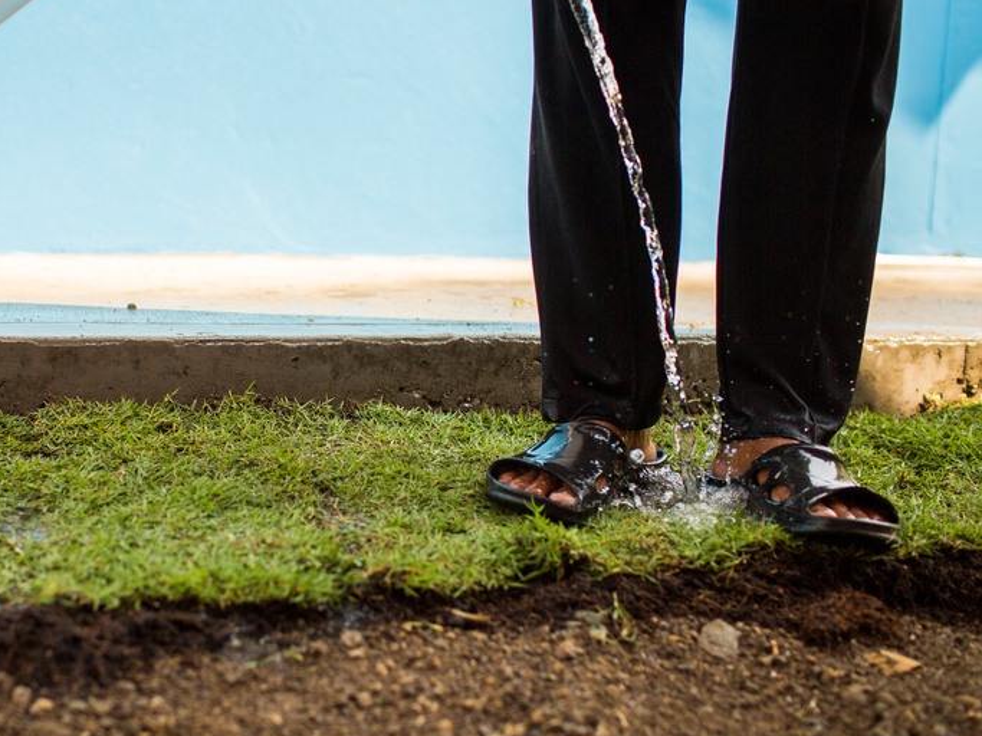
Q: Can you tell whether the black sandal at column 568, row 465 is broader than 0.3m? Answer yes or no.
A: no
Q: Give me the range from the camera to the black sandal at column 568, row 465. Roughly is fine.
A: roughly 1.8m
